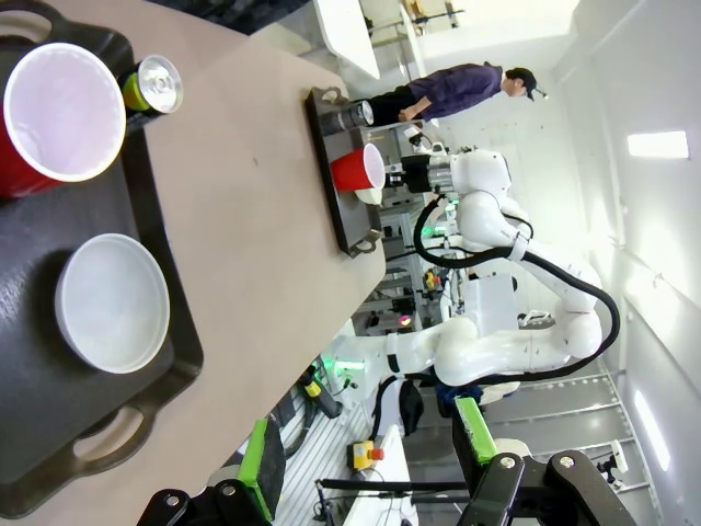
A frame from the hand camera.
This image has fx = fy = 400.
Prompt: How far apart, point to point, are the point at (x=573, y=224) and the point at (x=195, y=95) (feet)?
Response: 16

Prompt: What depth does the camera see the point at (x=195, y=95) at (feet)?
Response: 2

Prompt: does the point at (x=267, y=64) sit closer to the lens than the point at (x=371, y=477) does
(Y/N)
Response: Y

